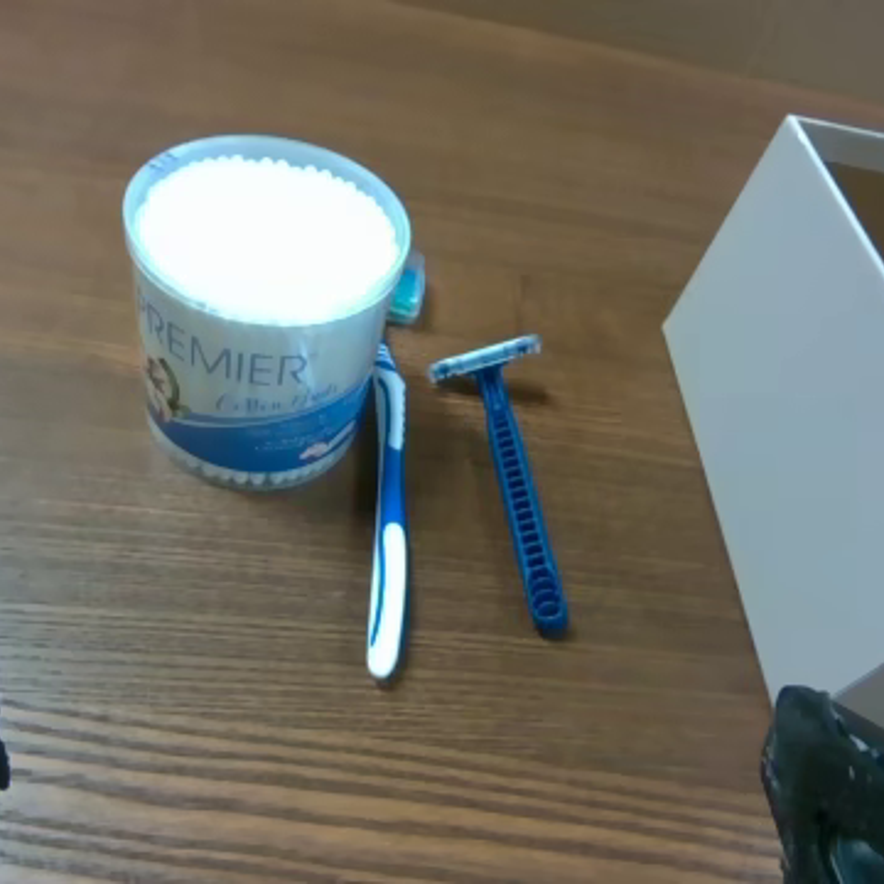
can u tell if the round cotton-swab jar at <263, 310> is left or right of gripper Should be left.
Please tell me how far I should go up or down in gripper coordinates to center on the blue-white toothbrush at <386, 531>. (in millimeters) The gripper should go 60 mm down.
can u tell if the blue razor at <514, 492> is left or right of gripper Should be right.
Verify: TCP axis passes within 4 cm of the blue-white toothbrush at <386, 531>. No.
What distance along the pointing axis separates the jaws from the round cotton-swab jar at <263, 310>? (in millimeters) The round cotton-swab jar at <263, 310>: 127 mm.
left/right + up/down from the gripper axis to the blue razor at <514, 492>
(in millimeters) It's 42 mm right and 61 mm down.
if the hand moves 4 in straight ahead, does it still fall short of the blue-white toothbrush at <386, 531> Yes.
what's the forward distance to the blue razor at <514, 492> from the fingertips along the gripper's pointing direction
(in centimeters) 16.4 cm from the fingertips.
